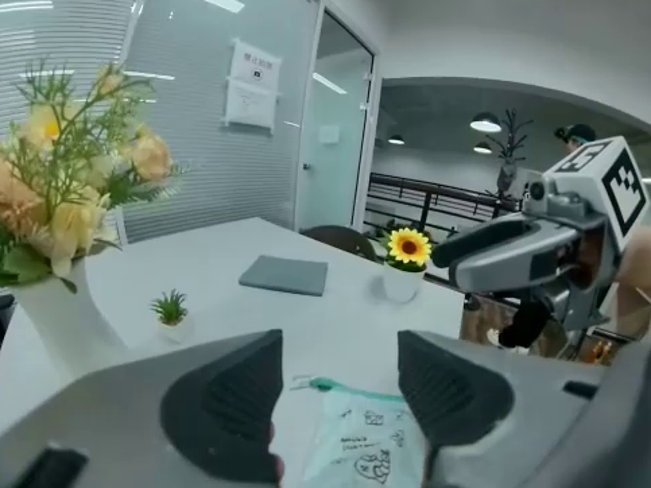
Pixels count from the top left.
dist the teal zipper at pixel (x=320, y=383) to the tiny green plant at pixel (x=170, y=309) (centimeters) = 27.5
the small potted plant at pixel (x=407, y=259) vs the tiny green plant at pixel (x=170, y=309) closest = tiny green plant
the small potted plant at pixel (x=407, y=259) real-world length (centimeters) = 18.2
